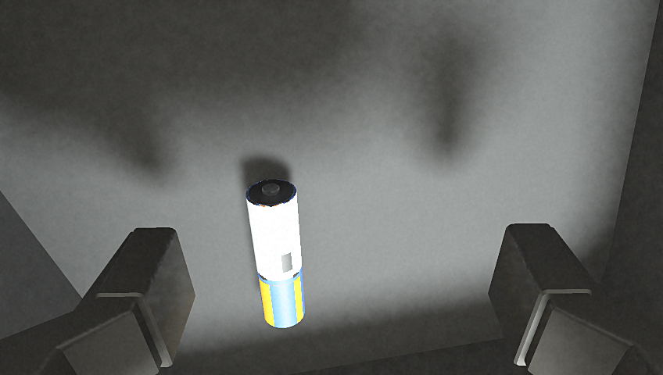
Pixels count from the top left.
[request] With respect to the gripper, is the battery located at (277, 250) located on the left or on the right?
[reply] left
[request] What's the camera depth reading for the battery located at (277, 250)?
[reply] 0.124 m
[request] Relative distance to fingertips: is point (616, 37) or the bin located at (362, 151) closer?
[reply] the bin located at (362, 151)
